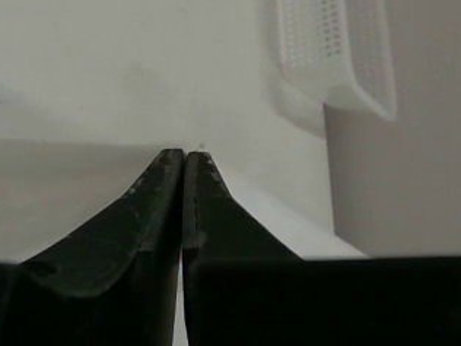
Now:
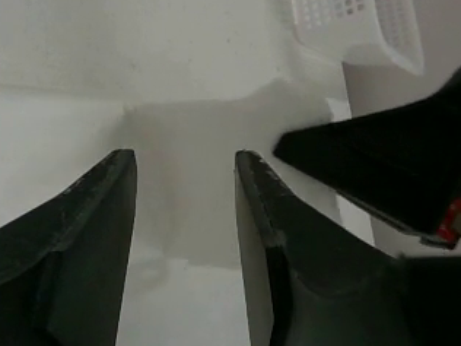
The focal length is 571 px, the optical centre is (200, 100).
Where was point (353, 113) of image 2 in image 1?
[331, 153]
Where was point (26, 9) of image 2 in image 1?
[59, 10]
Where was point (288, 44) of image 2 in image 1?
[273, 78]
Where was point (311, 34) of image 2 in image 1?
[295, 72]
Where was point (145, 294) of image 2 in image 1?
hidden
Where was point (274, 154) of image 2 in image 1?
moved
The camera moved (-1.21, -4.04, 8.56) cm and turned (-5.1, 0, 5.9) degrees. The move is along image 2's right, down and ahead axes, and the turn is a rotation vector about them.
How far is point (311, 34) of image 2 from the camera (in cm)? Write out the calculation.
In image 1: (295, 72)
Lens distortion: small
Corrected for the turn = (295, 72) rotated by (5.1, 0, -5.9) degrees = (290, 11)
Disparity in y = 11 − 34 = -23 px
Pixels from centre = 11 − 100 = -89 px
Depth = (focal length × move down − pixels from centre × move ahead) / disparity = (571 × (-4.04) − (-89) × 8.56) / (-23) = (-2306.84 − (-761.84)) / (-23) = -1545 / (-23) = 67.2 cm
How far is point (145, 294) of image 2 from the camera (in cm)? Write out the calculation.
In image 1: hidden, so can't triangulate
Estimated depth ≈ 37.2 cm
